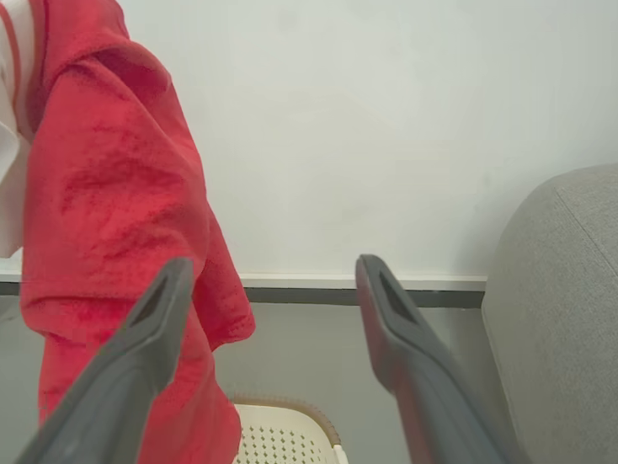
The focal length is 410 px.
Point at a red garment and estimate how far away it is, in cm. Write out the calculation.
Pixel: (117, 207)
Edges: (24, 230), (205, 191)
Apparent size = √((205 − 24)² + (230 − 191)²) = 185 px
Actual size ≈ 8.6 cm
Distance from the camera = focal length × actual size ÷ apparent size = 410 × 8.6 ÷ 185 = 19.1 cm
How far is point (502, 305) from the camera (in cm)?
52.8
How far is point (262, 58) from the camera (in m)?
0.58
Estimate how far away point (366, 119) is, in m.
0.61
